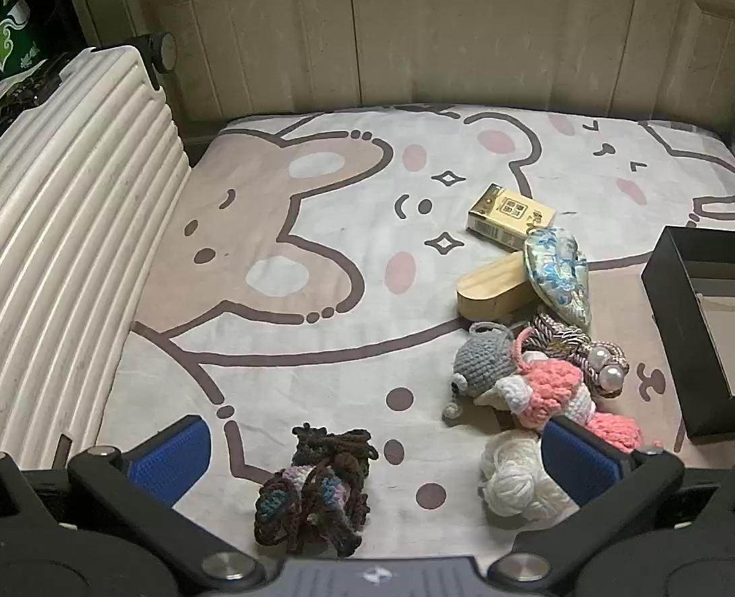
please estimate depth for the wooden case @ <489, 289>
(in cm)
41.1
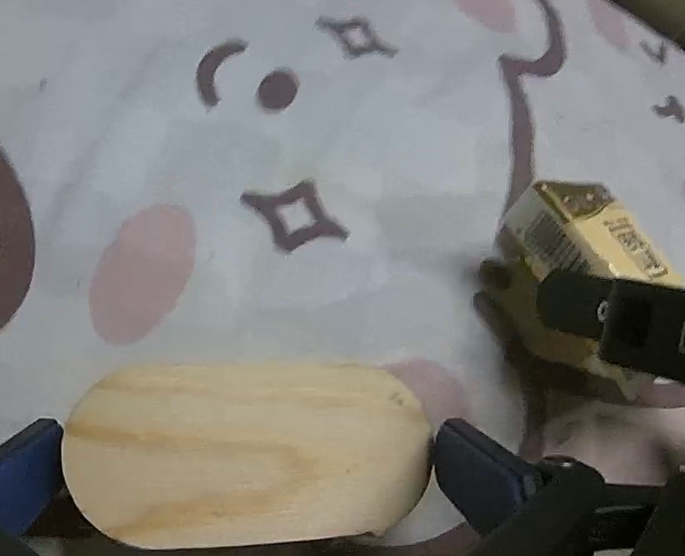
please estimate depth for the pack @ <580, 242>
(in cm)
19.2
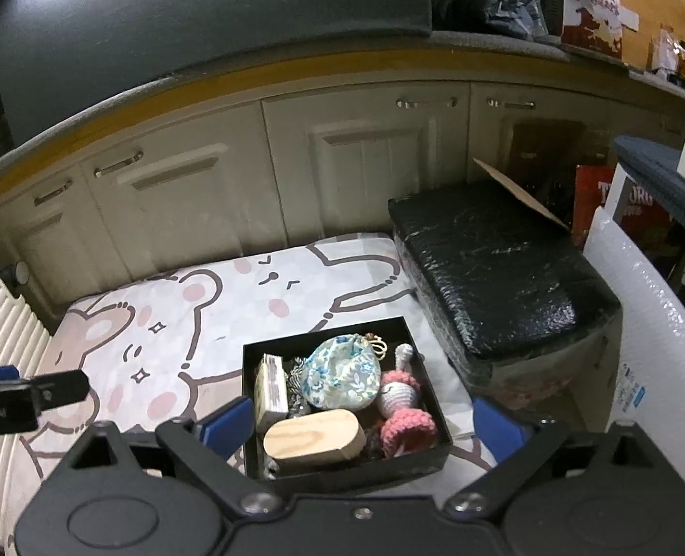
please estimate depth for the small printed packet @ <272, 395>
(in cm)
35.6
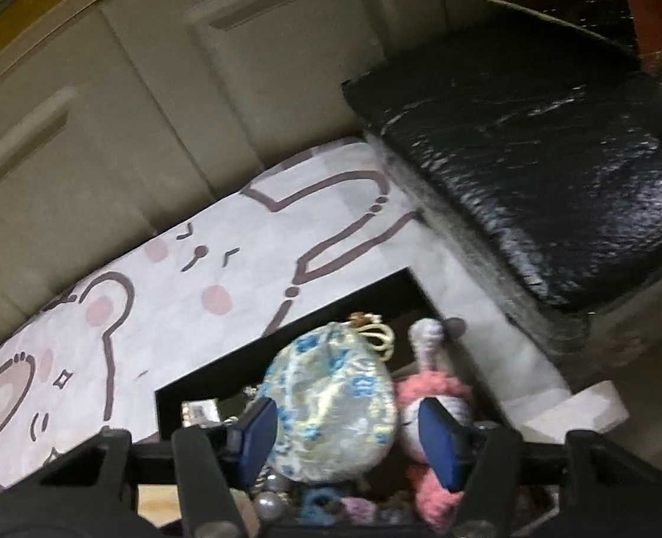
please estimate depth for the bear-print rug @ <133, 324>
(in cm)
44.7
